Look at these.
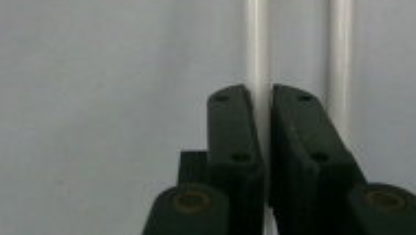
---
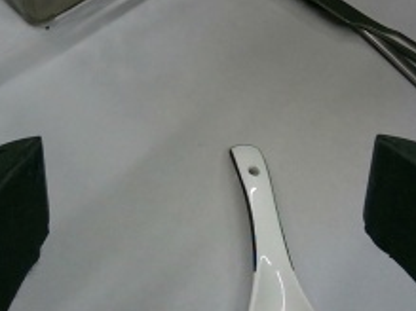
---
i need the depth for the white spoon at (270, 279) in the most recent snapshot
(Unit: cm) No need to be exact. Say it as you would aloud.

Nineteen centimetres.

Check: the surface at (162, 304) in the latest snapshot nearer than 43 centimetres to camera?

Yes.

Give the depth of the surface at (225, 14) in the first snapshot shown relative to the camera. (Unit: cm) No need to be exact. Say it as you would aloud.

Thirteen centimetres.

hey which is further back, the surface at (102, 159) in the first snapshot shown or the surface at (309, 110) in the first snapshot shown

The surface at (102, 159) in the first snapshot shown.

